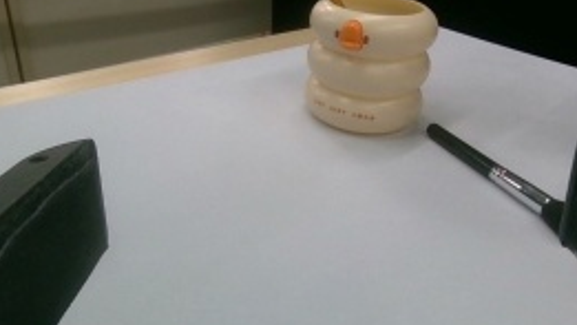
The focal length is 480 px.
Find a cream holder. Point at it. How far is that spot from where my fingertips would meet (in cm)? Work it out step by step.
Where the fingertips would meet: pixel (326, 156), depth ≈ 11.4 cm
Cream holder: pixel (368, 56), depth ≈ 35.9 cm
Ahead = object depth - fingertip depth = 35.9 - 11.4 = 24.5 cm
Right of the fingertips ≈ 5.2 cm
Down from the fingertips ≈ -5.9 cm
Total distance = sqrt(ahead^2 + right^2 + down^2) = sqrt(24.5^2 + 5.2^2 + (-5.9)^2) = 25.7 cm
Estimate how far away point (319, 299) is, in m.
0.238
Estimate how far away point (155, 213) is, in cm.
29.0
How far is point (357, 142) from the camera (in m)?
0.383
